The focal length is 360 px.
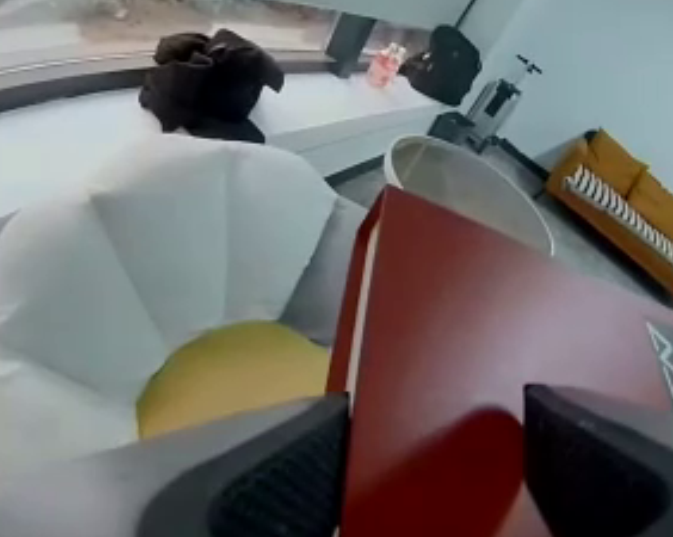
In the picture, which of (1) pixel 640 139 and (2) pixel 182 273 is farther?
(1) pixel 640 139

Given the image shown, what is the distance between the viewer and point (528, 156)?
2.684 m

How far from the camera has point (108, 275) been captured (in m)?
0.586

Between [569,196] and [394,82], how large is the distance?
1.518 meters

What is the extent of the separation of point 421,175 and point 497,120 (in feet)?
5.485

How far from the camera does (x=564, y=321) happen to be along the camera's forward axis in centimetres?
12.7

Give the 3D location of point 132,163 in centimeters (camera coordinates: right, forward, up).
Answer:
(-36.0, 59.9, 16.9)

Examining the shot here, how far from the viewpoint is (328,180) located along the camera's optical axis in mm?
1445

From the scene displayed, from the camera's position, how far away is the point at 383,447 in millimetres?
103

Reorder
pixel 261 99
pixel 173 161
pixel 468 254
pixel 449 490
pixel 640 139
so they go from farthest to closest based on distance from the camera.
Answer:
pixel 640 139 > pixel 261 99 > pixel 173 161 > pixel 468 254 > pixel 449 490

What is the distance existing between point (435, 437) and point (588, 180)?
2.759 metres

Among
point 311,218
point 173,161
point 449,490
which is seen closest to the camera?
point 449,490

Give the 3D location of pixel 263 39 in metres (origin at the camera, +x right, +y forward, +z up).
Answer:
(-0.297, 1.160, 0.803)

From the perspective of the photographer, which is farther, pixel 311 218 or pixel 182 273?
pixel 311 218

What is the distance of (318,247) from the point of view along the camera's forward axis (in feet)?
2.625

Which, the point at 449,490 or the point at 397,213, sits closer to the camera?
the point at 449,490

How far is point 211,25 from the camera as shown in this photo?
3.132 feet

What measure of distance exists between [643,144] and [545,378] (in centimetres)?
320.6

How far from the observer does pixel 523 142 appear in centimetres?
265.5

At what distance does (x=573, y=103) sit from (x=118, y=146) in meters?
3.007

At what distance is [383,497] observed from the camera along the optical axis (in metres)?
0.097

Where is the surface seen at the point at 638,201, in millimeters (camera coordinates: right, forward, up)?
(2295, 2105, 463)

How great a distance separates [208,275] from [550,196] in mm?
2658
